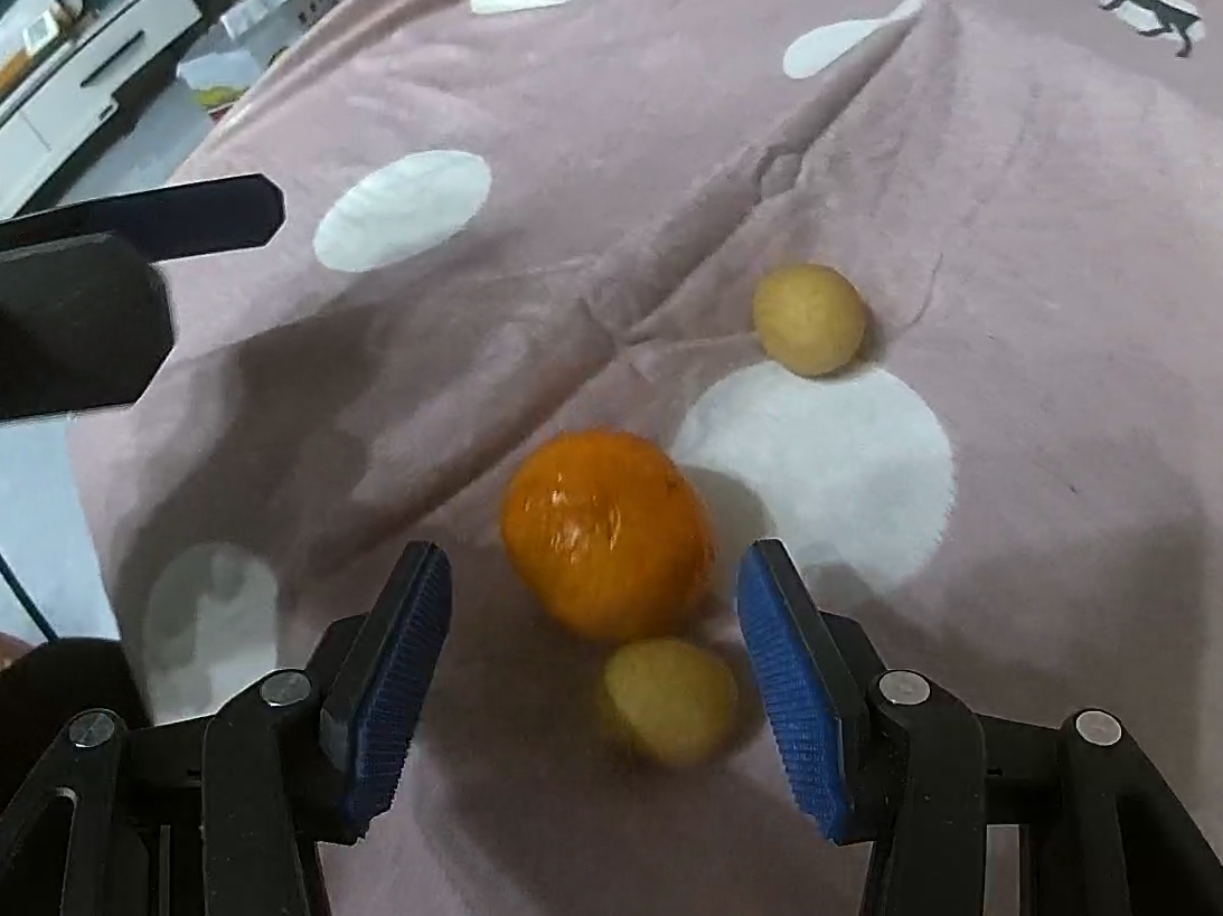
Question: If the camera swivels sideways, in which direction, right or left, does the tan fruit @ 810,317 get centred before it is lost?
a. right b. left
Answer: a.

Question: From the camera's viewpoint, would 'go right of the orange @ 604,529' be a good hint for finding the tan fruit @ 810,317?
a. yes b. no
Answer: a.

Question: After rotating the image 180 degrees, would the orange @ 604,529 be shown lower than the tan fruit @ 810,317?
a. no b. yes
Answer: a.

